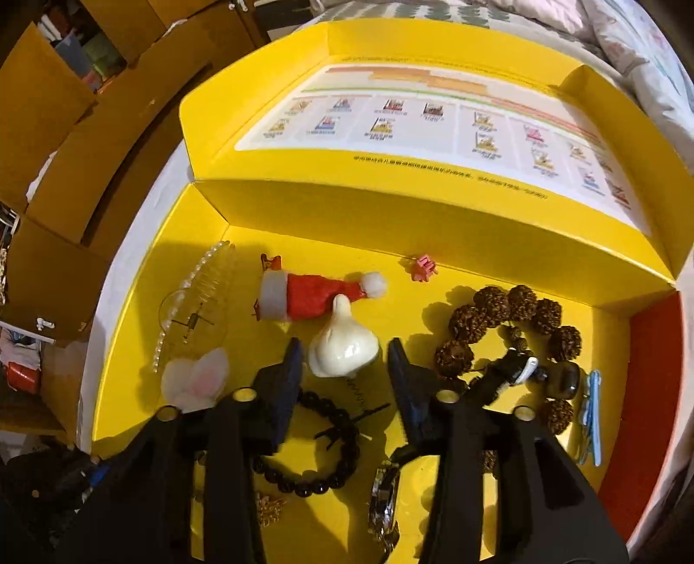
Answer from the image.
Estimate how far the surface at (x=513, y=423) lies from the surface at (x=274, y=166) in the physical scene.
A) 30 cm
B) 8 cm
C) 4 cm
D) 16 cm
D) 16 cm
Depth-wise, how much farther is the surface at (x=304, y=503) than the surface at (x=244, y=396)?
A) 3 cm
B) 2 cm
A) 3 cm
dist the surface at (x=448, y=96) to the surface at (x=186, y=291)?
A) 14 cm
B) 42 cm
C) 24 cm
C) 24 cm
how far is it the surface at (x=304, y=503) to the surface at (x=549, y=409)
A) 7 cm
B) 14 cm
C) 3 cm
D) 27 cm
B) 14 cm
